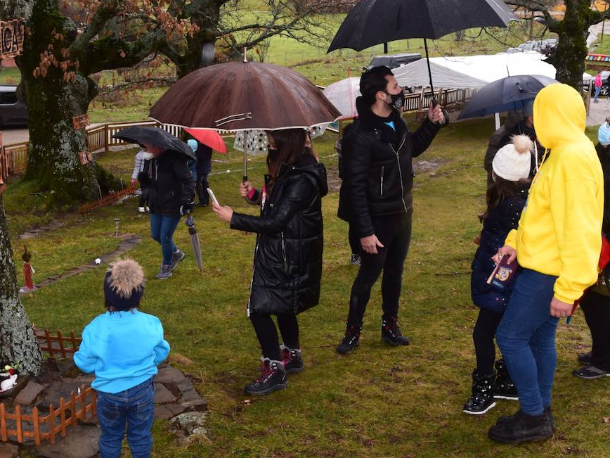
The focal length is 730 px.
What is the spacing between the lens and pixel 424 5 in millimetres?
5217

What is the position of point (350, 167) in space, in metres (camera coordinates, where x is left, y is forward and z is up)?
(-0.33, 5.26, 0.45)

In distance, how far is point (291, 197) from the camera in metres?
4.72

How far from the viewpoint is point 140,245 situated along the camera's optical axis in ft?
33.1

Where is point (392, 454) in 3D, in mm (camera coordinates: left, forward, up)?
(-520, 4437, -1335)

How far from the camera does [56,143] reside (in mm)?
12759

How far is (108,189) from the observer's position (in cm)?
1365

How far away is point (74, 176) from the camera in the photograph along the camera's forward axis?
42.1ft

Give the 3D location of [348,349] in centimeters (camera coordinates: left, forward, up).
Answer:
(-34, 587, -95)

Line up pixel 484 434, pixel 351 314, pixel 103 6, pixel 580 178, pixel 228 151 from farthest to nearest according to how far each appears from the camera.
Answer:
pixel 228 151
pixel 103 6
pixel 351 314
pixel 484 434
pixel 580 178

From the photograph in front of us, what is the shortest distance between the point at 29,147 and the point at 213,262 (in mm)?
5963

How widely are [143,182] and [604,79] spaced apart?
2676 centimetres

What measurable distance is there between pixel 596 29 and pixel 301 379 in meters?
68.9

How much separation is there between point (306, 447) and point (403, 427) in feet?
2.20

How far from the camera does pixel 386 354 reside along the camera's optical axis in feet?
19.2

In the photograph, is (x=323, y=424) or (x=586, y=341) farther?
(x=586, y=341)

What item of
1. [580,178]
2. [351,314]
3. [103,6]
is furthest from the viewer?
[103,6]

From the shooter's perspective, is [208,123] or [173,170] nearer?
[208,123]

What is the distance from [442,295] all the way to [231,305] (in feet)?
6.93

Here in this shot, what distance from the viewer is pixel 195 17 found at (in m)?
14.6

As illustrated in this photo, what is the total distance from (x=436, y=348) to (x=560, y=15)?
45.7 metres

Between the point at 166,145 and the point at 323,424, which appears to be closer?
the point at 323,424

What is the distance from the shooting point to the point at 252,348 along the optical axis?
617cm
